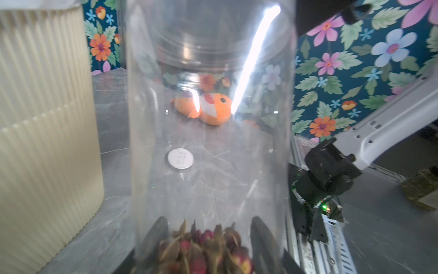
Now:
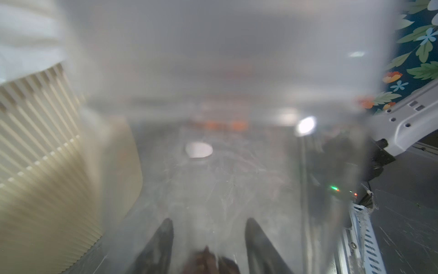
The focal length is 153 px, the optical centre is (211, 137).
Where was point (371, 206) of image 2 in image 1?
[341, 220]
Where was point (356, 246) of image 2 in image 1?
[334, 262]
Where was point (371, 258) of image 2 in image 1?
[348, 273]
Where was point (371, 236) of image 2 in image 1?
[346, 250]
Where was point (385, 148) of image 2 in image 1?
[354, 163]
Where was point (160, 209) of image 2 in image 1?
[132, 225]
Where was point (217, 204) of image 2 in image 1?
[198, 219]
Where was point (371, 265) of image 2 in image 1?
out of view
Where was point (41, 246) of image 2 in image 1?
out of view
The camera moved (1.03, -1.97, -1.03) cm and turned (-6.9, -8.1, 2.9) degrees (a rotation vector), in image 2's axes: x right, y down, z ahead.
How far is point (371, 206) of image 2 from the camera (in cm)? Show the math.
Same point in image 1: (341, 220)
Lens distortion: small, but non-square pixels can throw off triangulation
Depth ≈ 37.0 cm
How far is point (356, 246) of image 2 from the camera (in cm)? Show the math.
Same point in image 1: (334, 262)
Lens distortion: small, but non-square pixels can throw off triangulation
Depth ≈ 30.6 cm
